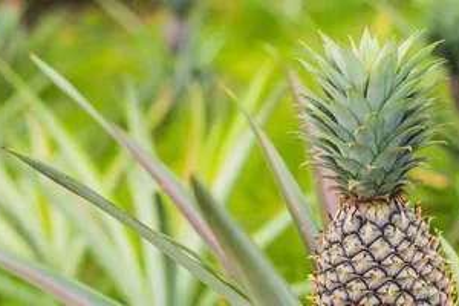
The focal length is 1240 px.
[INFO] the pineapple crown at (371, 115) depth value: 1100 mm
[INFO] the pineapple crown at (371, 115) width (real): 114 mm
